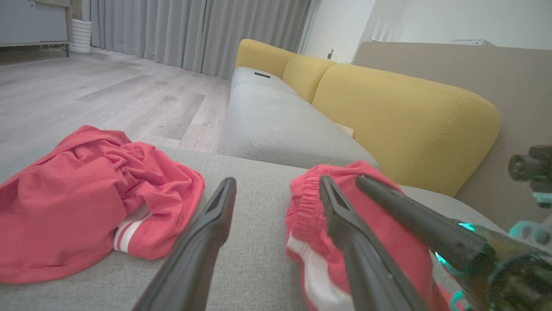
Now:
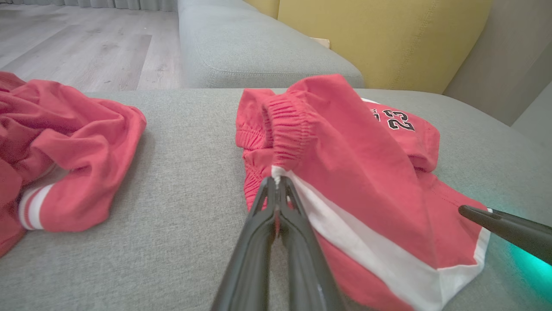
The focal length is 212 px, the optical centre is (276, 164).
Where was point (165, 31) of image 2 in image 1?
[217, 94]
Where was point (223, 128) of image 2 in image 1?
[256, 199]
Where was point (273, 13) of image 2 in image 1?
[309, 98]
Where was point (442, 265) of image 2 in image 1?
out of view
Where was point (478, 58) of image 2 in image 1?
[490, 168]
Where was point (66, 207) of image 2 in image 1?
[148, 240]
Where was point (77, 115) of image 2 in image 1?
[163, 173]
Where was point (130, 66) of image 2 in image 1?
[182, 117]
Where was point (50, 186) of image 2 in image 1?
[139, 222]
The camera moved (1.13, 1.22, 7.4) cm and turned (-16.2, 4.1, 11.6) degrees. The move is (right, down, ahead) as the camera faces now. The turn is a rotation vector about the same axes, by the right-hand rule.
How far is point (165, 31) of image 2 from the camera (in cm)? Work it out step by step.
In image 1: (217, 94)
Lens distortion: small
Without the rotation = (217, 94) rotated by (16.2, -4.1, -11.6) degrees = (168, 34)
Parallax in x = 168 - 165 = 3 px, too small to triangulate
Depth by eye ~ 201.5 cm
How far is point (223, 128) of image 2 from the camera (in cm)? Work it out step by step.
In image 1: (256, 199)
Lens distortion: small
Without the rotation = (256, 199) rotated by (16.2, -4.1, -11.6) degrees = (242, 144)
Parallax in x = 242 - 223 = 19 px
Pixels from centre = 242 - 276 = -34 px
Depth = (focal length * move right - pixels from centre * move ahead) / parallax = (212 * 1.13 - (-34) * 7.4) / 19 = (239.56 - (-251.6)) / 19 = 491.16 / 19 = 25.9 cm
